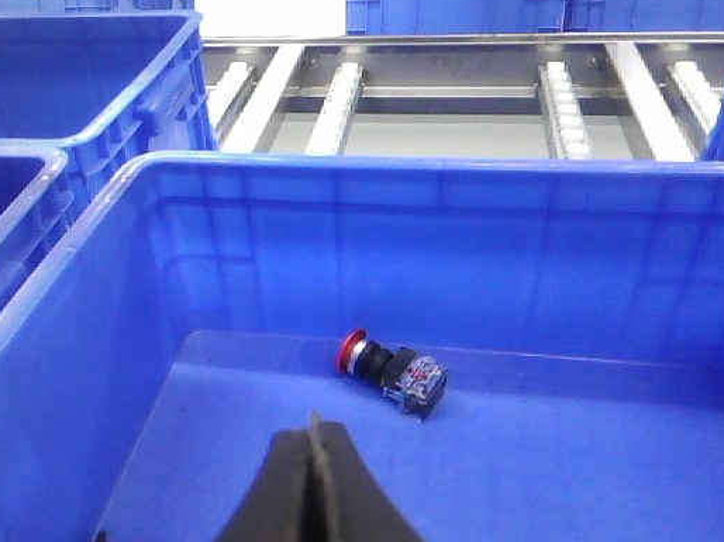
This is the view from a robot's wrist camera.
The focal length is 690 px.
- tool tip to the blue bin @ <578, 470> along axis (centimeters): 27.9
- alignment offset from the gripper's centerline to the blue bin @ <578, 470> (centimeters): right by 17.3; down by 19.3
